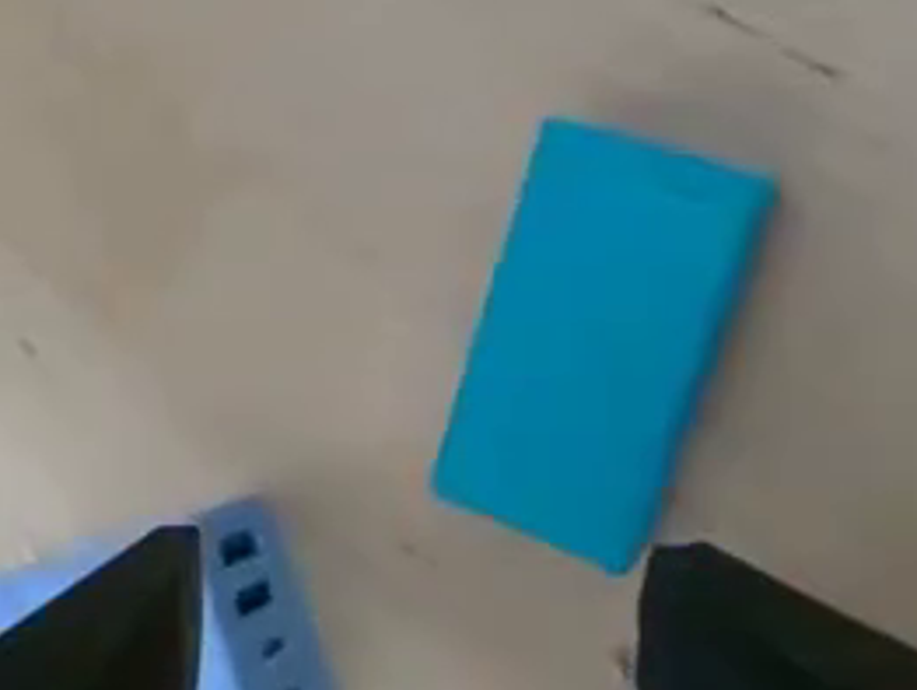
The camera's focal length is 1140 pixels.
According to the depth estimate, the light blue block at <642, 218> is six inches from the camera.
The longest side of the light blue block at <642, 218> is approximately two inches.
